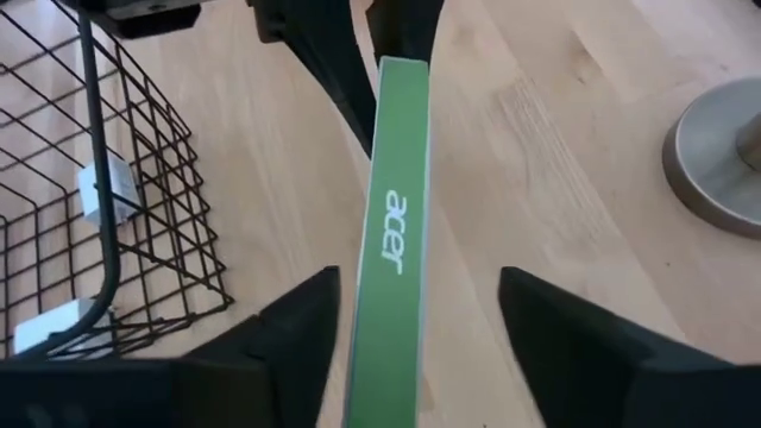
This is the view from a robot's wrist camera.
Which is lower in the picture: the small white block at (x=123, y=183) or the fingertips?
the fingertips
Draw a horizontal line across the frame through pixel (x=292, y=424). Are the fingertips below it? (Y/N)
N
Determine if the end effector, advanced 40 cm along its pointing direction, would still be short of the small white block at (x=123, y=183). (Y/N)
N
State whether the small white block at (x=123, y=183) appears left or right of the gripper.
left
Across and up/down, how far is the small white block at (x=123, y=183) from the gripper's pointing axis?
left by 21.4 cm / down by 2.5 cm
